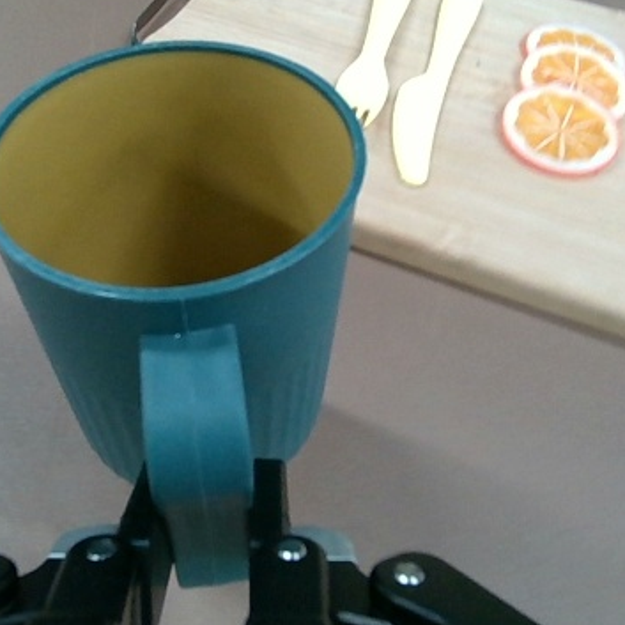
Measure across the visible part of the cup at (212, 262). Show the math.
Physical size: about 11.2 cm
Edges: (113, 52), (300, 447)
Apparent size = sqrt((300 - 113)^2 + (447 - 52)^2) = 437 px
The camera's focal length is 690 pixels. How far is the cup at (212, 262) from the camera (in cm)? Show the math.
Depth = focal length * physical size / apparent size = 690 * 11.2 / 437 = 17.7 cm
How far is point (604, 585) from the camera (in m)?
0.23
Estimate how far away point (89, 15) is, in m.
0.41
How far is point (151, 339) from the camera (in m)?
0.12
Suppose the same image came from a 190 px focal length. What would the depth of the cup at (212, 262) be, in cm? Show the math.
Depth = focal length * physical size / apparent size = 190 * 11.2 / 437 = 4.9 cm
